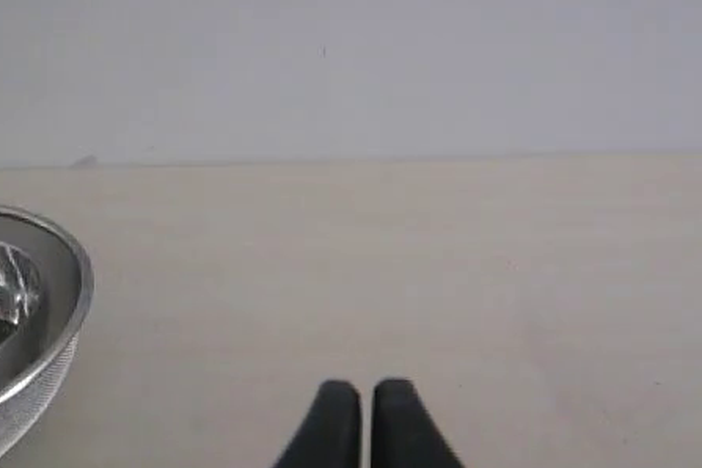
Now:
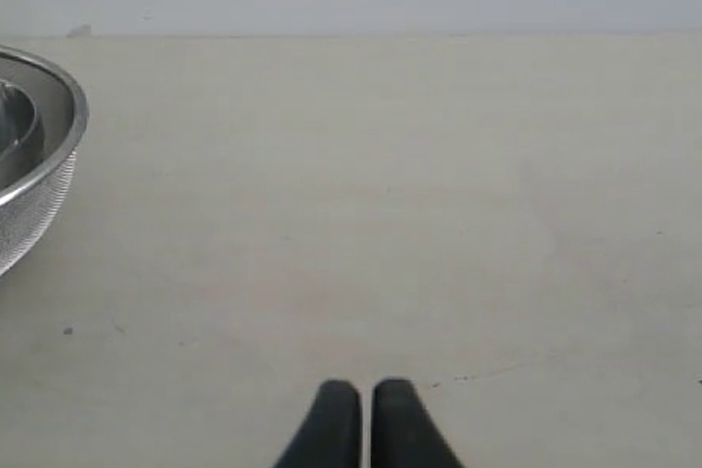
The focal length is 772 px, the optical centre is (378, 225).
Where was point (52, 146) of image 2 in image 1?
[58, 323]
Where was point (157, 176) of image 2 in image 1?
[160, 327]
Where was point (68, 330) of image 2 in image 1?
out of view
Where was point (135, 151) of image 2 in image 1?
[138, 299]
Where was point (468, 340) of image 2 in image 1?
out of view
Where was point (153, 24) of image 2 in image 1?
[156, 156]
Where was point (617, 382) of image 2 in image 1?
out of view
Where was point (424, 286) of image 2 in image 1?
hidden
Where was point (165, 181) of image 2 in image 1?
[167, 333]
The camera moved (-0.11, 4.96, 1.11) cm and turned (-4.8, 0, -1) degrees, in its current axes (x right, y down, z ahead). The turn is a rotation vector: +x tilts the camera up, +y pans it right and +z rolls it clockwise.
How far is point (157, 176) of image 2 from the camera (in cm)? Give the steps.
In image 1: (160, 327)
Lens distortion: small
With the camera's turn undone = (160, 327) rotated by (4.8, 0, 1) degrees = (160, 258)
Parallax in y = 258 - 176 = 82 px
Pixels from centre = 258 - 225 = 33 px
Depth = (focal length × move down - pixels from centre × move ahead) / parallax = (772 × 4.96 - 33 × 1.11) / 82 = (3829.12 - 36.63) / 82 = 3792.49 / 82 = 46.2 cm
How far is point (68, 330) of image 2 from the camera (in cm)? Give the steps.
In image 1: out of view, so can't triangulate
Depth by eye ≈ 35.5 cm
